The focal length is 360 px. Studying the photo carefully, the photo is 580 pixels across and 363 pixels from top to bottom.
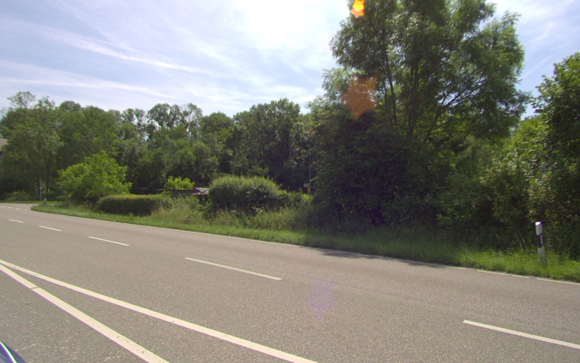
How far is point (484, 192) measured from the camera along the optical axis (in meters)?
9.99

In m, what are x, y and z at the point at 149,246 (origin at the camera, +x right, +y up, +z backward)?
(-3.89, -1.75, -10.05)

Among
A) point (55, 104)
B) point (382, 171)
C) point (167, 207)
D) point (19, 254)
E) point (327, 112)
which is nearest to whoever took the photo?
point (19, 254)

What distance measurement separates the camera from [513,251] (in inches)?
327

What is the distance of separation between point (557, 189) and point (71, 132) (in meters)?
66.7

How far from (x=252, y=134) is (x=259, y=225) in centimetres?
6164

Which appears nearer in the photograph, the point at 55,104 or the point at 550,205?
the point at 550,205

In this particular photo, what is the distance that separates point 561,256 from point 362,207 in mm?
6421

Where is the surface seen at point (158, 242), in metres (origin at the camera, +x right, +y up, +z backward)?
(-4.01, -1.82, -11.09)

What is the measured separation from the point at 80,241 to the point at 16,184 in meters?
61.7

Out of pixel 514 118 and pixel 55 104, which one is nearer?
pixel 514 118

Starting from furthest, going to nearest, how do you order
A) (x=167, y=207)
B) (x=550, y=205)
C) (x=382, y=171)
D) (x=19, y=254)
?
(x=167, y=207)
(x=382, y=171)
(x=550, y=205)
(x=19, y=254)

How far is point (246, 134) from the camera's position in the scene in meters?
77.9

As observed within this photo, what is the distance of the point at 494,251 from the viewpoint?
343 inches

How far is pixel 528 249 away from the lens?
857cm

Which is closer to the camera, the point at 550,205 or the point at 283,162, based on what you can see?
the point at 550,205

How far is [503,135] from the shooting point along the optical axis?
12537 mm

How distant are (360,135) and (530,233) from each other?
5548 mm

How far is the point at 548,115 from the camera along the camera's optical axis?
9.39m

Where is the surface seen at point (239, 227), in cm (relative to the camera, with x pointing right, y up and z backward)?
(-194, -173, -1380)

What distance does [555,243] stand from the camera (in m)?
8.30

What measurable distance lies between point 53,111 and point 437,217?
205 feet

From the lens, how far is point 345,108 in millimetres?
12485
